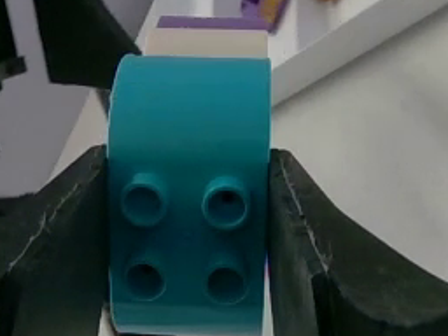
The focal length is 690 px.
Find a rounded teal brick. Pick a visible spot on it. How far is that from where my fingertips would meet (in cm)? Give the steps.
Where the fingertips would meet: at (190, 160), depth ≈ 14.9 cm
Rounded teal brick: at (188, 252), depth ≈ 13.5 cm
Forward = object depth − fingertip depth = 13.5 − 14.9 = -1.4 cm
Right of the fingertips ≈ 0.0 cm
Down from the fingertips ≈ 1.6 cm
Total distance = √(forward² + right² + down²) = √((-1.4)² + 0.0² + 1.6²) = 2.1 cm
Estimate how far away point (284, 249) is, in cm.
10.0
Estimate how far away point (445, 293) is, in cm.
7.4
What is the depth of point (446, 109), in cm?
38.8
